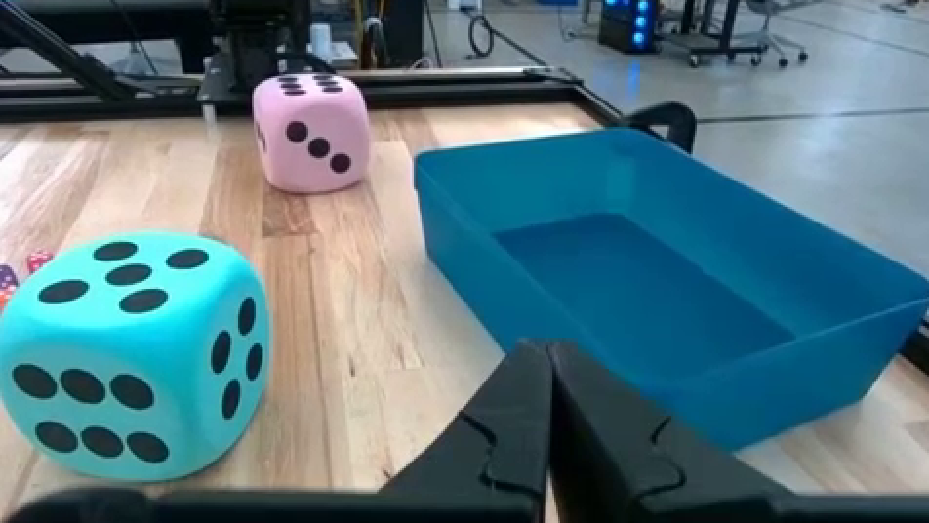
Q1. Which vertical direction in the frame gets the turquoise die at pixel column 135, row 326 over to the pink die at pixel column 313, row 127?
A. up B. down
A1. A.

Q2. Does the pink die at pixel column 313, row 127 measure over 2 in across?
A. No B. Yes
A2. B.

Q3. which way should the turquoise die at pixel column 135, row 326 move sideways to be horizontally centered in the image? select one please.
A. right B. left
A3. A.

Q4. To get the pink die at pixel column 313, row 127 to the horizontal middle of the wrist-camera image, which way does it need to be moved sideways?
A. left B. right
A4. B.

